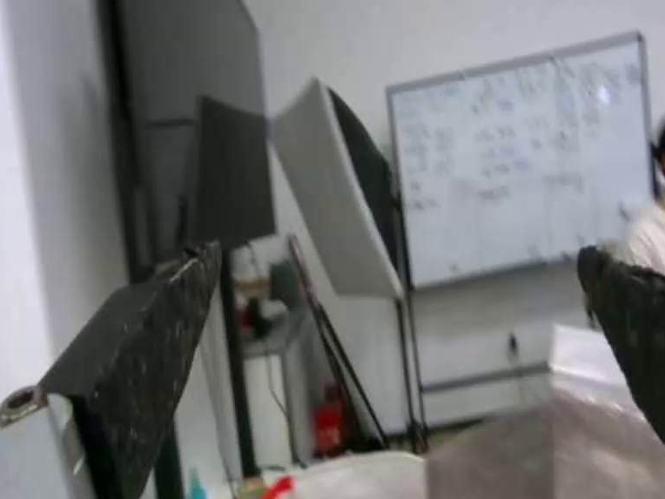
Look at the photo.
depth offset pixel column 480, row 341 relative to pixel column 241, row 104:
1.6 m
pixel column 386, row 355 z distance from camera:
2.8 m
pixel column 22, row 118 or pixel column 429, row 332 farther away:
pixel column 429, row 332
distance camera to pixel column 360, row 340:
2.8 m
